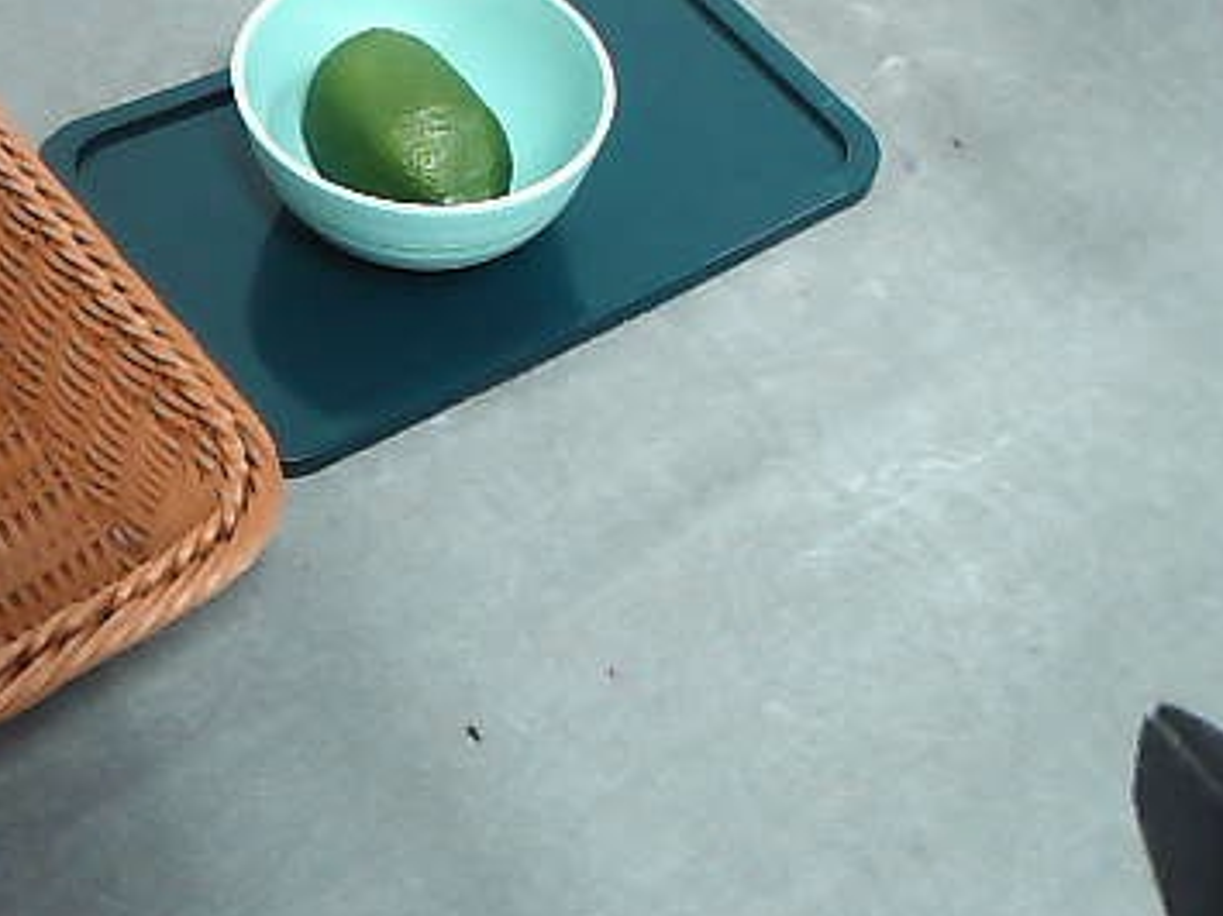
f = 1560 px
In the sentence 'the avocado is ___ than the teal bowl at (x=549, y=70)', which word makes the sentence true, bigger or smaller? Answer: smaller
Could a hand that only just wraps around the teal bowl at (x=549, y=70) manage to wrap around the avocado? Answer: yes
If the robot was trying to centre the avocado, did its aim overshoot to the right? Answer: yes
